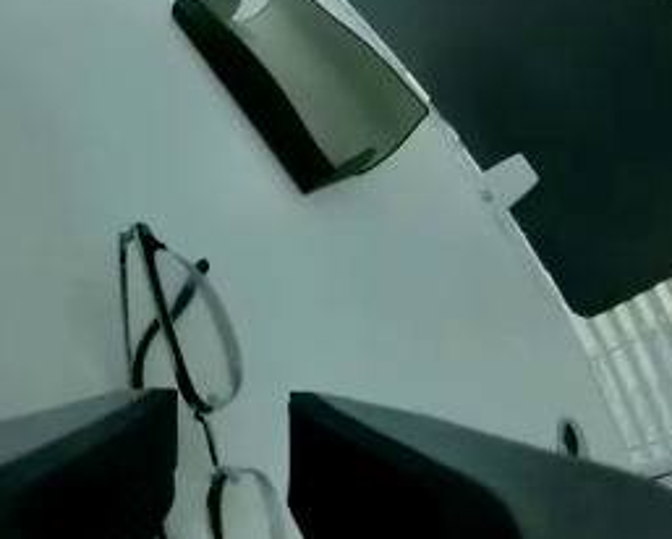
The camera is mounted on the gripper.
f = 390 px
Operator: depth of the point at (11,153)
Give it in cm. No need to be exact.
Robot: 13 cm
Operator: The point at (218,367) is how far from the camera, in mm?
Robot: 154 mm
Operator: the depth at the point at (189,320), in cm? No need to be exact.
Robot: 15 cm
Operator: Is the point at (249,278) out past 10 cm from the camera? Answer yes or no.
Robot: yes
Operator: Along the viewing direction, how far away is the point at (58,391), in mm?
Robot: 116 mm
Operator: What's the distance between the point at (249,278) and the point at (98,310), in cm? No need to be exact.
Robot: 7 cm
